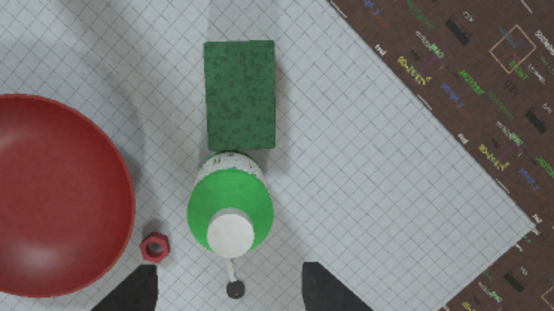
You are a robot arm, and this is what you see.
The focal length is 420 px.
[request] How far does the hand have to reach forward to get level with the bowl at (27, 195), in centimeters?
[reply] Projected onto the approach axis, the distance from the fingertips to the bowl at (27, 195) comes to 26.3 cm.
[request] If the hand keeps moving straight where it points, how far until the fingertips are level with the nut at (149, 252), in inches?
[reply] Ignoring sideways offset, the nut at (149, 252) is ahead of the fingertips along the tool axis by 10.3 in.
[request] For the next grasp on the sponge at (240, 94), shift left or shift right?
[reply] To line up with the sponge at (240, 94), the gripper must shift right.
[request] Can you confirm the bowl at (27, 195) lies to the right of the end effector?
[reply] No.
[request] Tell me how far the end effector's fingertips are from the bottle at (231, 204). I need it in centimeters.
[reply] The separation between the fingertips and the bottle at (231, 204) measures 14.4 cm.
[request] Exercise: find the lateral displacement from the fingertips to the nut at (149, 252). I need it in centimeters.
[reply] The off-center distance of the nut at (149, 252) from the gripper centerline is 7.9 cm to the left.
